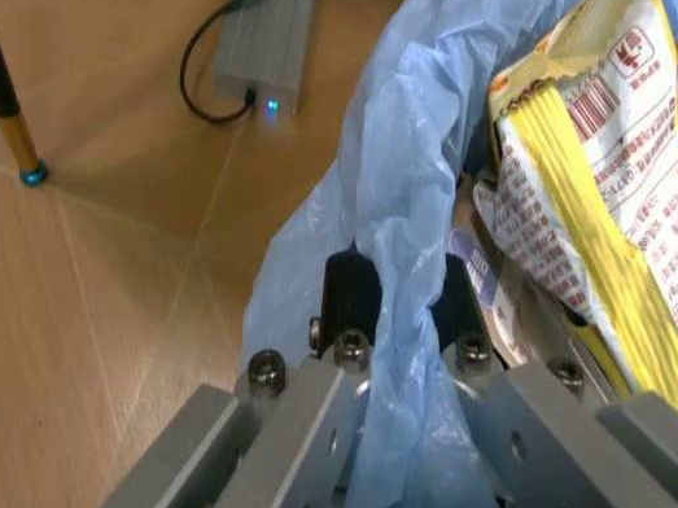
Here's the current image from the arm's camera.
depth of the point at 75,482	48.1 cm.
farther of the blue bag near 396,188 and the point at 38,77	The point at 38,77.
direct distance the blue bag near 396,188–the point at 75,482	53.4 cm.
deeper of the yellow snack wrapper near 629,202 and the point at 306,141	The point at 306,141.
